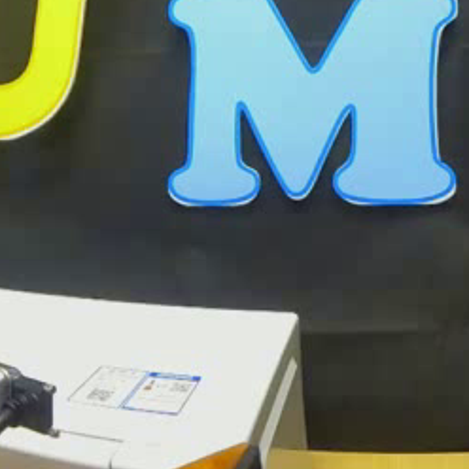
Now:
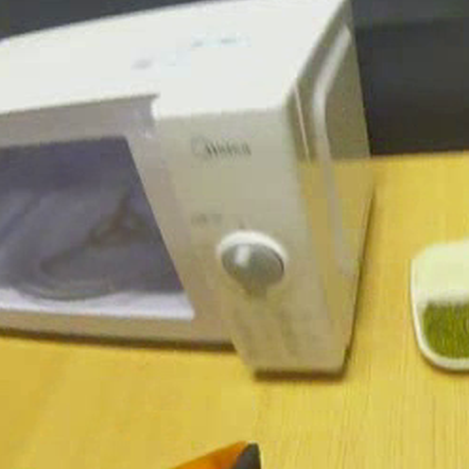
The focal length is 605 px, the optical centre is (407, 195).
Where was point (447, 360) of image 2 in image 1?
out of view
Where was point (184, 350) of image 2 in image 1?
out of view
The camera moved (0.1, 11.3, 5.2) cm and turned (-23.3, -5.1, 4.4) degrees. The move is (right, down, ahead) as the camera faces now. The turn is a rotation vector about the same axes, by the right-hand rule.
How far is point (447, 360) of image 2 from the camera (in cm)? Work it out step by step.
Match in image 1: out of view, so can't triangulate
Estimated depth ≈ 42.9 cm
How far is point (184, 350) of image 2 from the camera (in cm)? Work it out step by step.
Match in image 1: out of view, so can't triangulate
Estimated depth ≈ 47.6 cm
